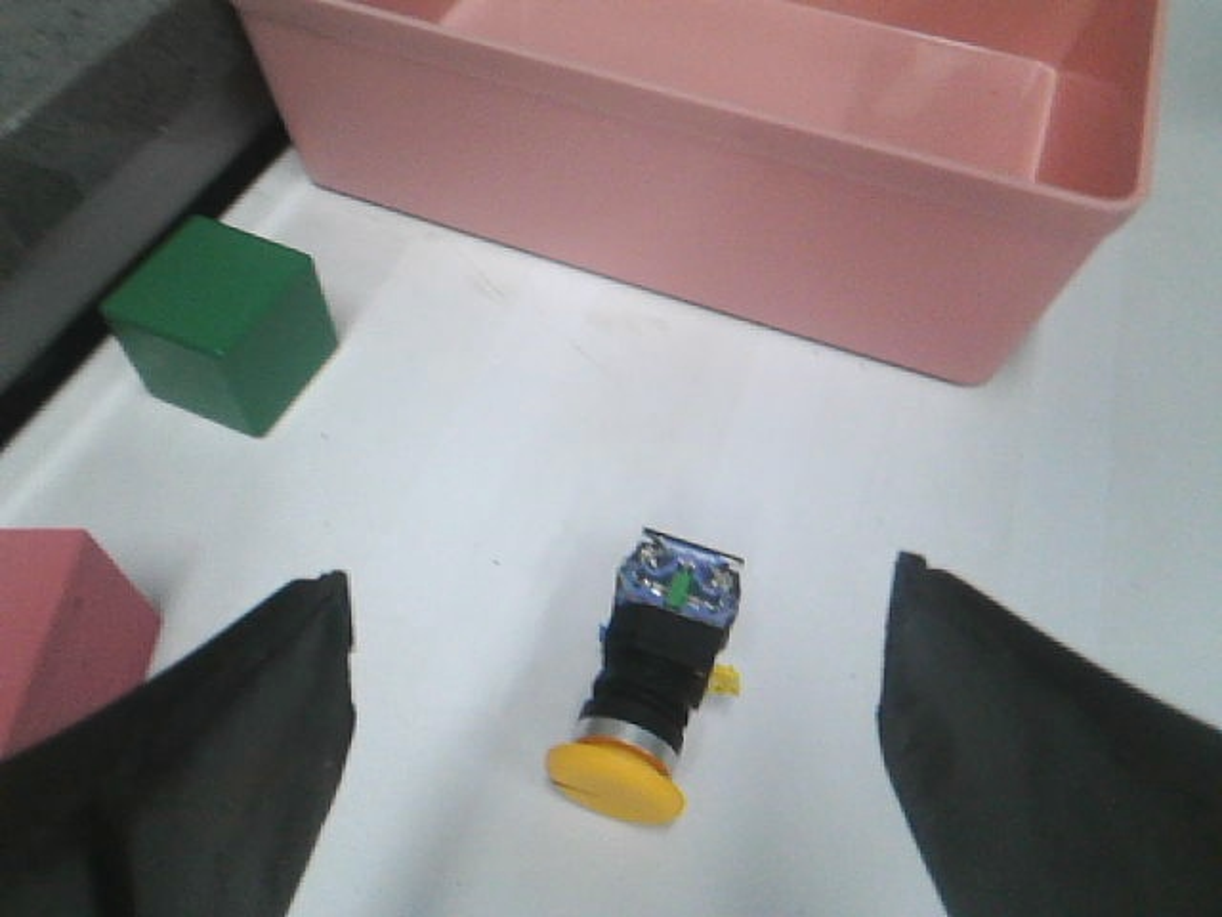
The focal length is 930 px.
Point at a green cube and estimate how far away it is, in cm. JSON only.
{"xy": [222, 325], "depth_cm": 29.8}
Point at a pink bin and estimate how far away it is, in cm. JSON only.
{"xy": [881, 180], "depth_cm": 28.6}
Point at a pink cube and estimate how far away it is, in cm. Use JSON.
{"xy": [79, 629], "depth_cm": 23.9}
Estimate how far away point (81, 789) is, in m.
0.07
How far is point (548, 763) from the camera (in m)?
0.25
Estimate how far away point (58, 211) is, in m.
0.31
